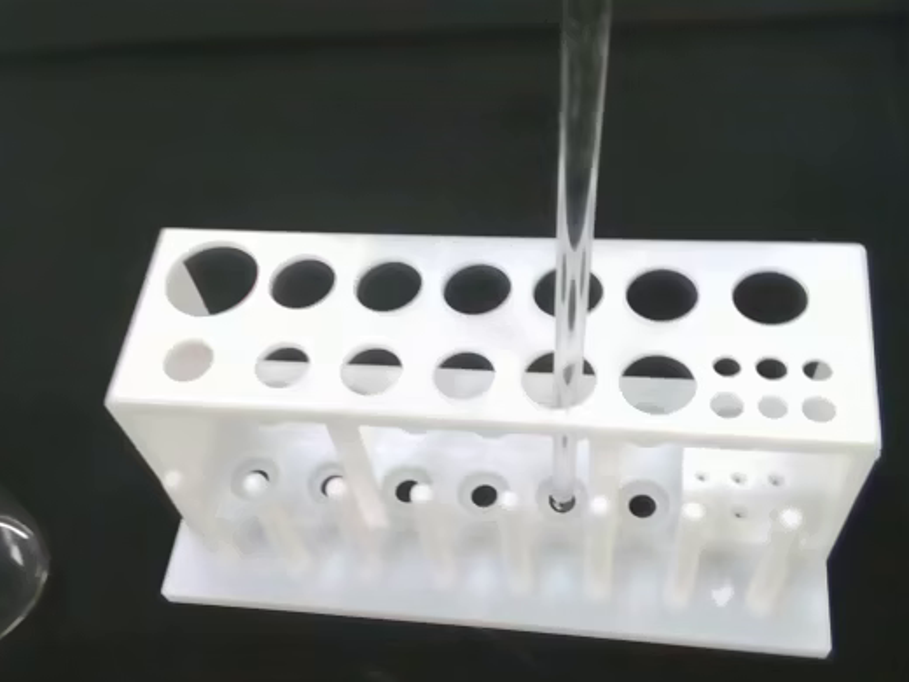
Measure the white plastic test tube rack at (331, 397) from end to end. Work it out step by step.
Actual size ≈ 22.6 cm
Opposite edges: (127, 434), (879, 450)
Size in the image = sqrt((879 - 127)^2 + (450 - 434)^2) = 752 px
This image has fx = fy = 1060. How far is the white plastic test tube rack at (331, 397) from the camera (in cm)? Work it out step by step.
Distance = focal length * actual size / size in the image = 1060 * 22.6 / 752 = 31.9 cm
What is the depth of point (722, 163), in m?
0.47
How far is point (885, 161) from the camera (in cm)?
45.9
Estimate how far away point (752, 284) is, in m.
0.34
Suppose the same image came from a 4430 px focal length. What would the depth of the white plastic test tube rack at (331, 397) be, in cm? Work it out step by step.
Distance = focal length * actual size / size in the image = 4430 * 22.6 / 752 = 133.1 cm
